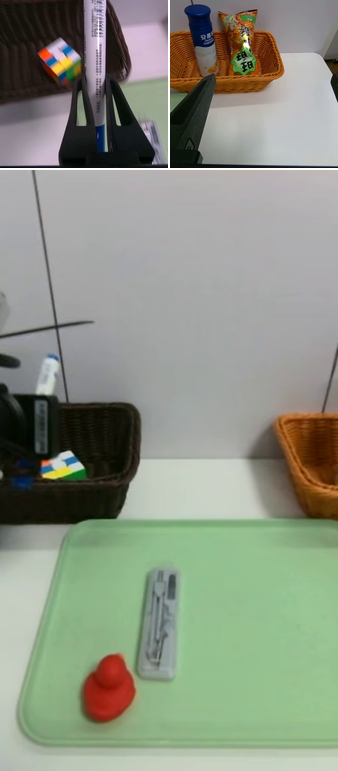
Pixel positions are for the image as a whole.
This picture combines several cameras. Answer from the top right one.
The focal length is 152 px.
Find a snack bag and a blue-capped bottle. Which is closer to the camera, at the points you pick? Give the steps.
Snack bag: at (242, 44), depth ≈ 36.6 cm
Blue-capped bottle: at (202, 42), depth ≈ 32.5 cm
Depths: 32.5 < 36.6
Closer: blue-capped bottle
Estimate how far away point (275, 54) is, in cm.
38.2
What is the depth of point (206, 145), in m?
0.307
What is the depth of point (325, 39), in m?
0.512
